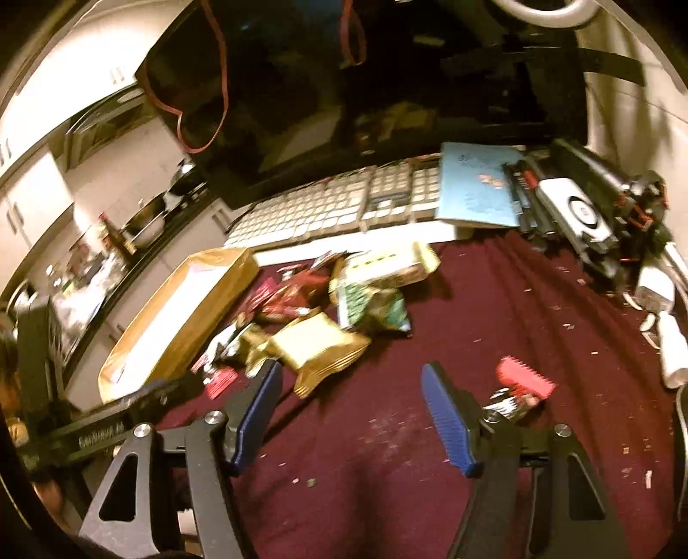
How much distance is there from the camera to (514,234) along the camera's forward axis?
212mm

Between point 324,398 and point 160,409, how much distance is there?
120mm

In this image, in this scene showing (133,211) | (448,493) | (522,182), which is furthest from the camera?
(133,211)

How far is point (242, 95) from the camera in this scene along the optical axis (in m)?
0.32

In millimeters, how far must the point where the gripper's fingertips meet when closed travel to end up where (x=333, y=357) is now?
61

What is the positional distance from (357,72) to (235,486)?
479 millimetres

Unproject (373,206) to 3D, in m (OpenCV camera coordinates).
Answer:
(0.030, -0.116, 0.334)

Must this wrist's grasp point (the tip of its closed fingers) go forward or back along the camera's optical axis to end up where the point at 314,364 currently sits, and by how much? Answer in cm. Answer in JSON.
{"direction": "forward", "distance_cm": 5.2}

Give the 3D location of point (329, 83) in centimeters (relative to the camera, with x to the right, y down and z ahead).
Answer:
(-3.1, -30.3, 28.9)

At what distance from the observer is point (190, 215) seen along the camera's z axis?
106.4 centimetres

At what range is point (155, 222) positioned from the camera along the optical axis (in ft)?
3.04

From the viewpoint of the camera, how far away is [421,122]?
31.1 centimetres

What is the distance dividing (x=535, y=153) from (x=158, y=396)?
0.47 m

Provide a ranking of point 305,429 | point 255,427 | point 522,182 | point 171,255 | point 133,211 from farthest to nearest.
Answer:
point 133,211, point 171,255, point 522,182, point 305,429, point 255,427

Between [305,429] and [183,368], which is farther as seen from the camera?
[183,368]

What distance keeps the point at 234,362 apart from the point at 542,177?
398mm

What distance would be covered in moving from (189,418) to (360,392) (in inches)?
7.44

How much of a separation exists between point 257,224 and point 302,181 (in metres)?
0.11

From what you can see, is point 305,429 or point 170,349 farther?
point 170,349

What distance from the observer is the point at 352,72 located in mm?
269

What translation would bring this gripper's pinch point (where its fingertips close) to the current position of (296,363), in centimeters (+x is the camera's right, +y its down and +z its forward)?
(-4.0, 1.2, 5.3)

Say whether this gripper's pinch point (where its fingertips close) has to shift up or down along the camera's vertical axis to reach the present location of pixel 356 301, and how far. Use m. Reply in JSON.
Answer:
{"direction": "up", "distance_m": 0.032}

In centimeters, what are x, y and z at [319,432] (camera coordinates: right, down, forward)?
(-2.2, 9.8, 17.0)

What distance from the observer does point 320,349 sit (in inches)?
7.29

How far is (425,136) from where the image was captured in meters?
0.33

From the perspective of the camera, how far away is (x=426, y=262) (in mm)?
221

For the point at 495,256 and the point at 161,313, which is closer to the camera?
the point at 495,256
